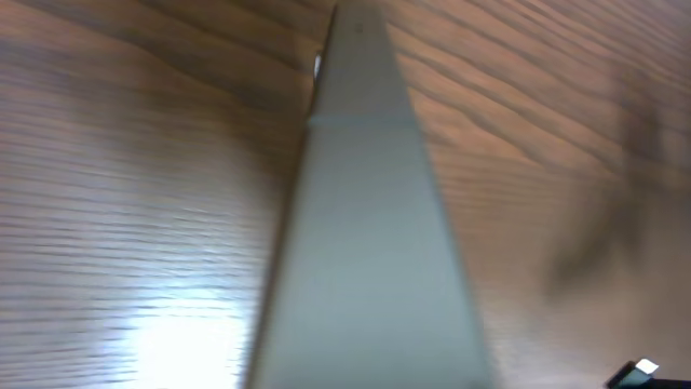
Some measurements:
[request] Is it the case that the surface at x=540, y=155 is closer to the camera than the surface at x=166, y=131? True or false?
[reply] False
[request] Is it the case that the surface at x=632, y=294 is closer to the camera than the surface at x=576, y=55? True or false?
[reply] False
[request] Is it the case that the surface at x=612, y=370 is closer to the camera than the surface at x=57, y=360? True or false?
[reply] False
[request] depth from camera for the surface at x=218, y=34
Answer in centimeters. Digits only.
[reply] 13.7
